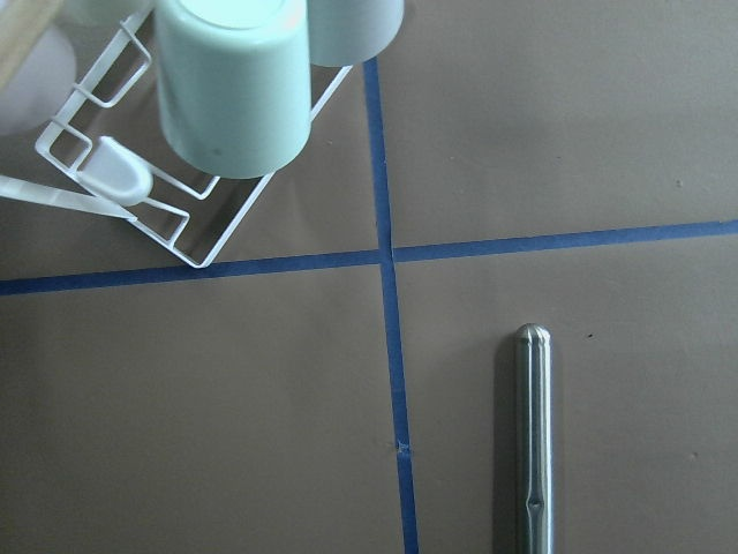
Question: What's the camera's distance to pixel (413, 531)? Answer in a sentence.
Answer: The camera is separated from pixel (413, 531) by 0.373 m.

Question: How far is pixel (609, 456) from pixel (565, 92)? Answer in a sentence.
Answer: The actual distance between pixel (609, 456) and pixel (565, 92) is close to 0.253 m.

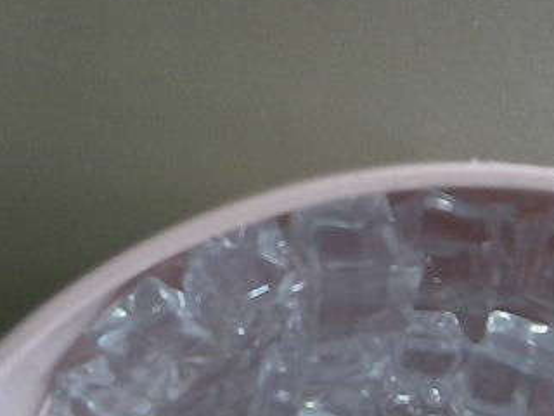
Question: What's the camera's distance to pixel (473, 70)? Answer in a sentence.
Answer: The camera is separated from pixel (473, 70) by 0.209 m.

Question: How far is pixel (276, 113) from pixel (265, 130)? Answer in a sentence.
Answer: The actual distance between pixel (276, 113) and pixel (265, 130) is close to 0.005 m.

